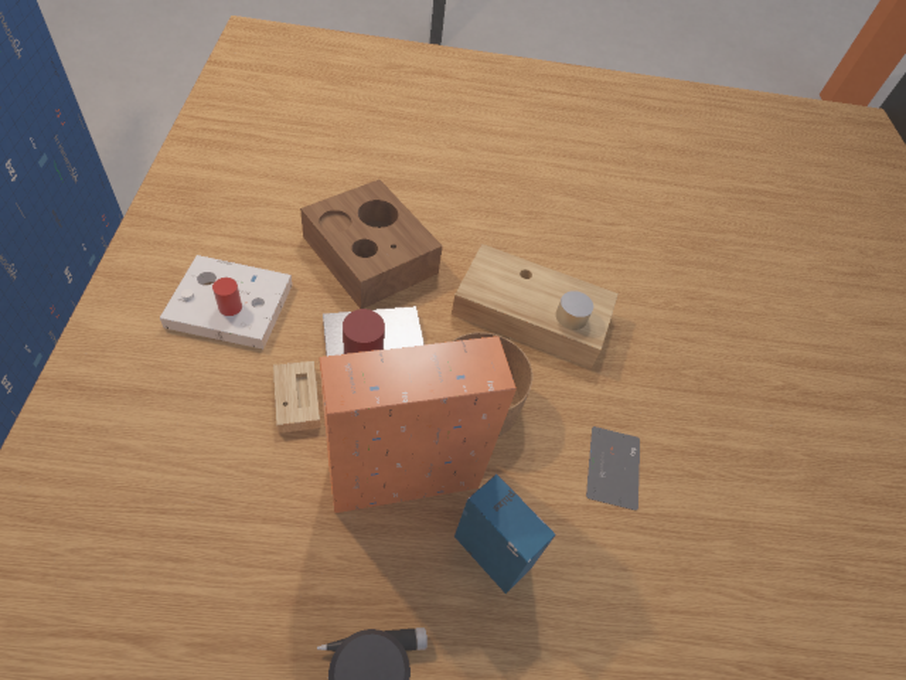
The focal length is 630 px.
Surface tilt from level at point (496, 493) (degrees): 0
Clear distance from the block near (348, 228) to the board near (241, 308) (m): 0.050
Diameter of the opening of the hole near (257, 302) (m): 0.015
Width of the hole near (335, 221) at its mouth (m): 0.039
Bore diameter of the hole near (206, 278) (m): 0.021
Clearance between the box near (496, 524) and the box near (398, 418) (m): 0.026
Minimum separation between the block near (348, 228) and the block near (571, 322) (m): 0.039
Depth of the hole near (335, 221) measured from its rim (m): 0.006
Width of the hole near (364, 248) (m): 0.031
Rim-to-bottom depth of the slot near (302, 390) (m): 0.007
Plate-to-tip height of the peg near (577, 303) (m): 0.024
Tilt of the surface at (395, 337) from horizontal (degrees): 0
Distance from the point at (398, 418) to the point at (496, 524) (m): 0.125
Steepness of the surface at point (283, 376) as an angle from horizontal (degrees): 0
